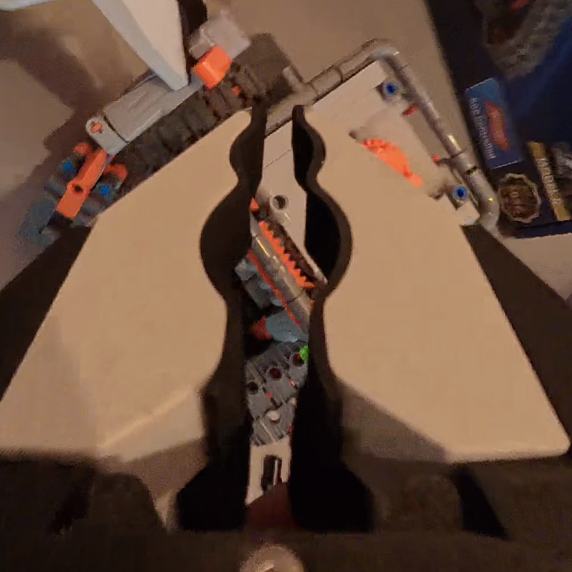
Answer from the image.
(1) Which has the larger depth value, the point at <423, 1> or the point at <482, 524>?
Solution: the point at <423, 1>
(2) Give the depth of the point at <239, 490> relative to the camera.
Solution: 30.5 cm
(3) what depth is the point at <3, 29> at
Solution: 26.6 cm
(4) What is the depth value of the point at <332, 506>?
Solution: 15.8 cm
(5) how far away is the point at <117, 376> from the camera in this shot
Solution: 7.4 cm
